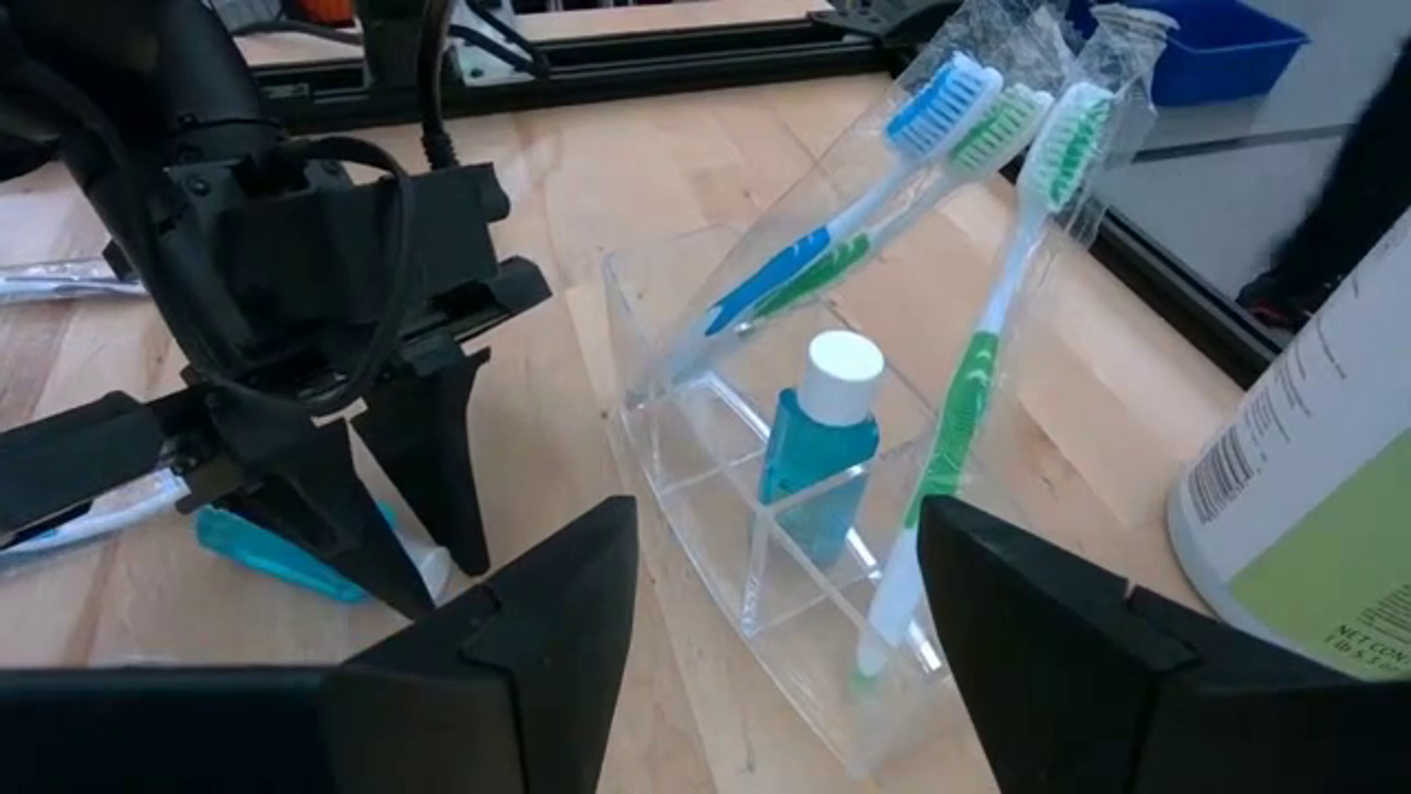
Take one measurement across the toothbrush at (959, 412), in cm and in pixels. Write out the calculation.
True size ≈ 18.3 cm
Endpoints: (857, 671), (1090, 85)
Size in pixels = √((1090 − 857)² + (671 − 85)²) = 631 px
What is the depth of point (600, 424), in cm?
31.2
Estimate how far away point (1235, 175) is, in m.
2.142
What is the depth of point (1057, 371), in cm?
34.6
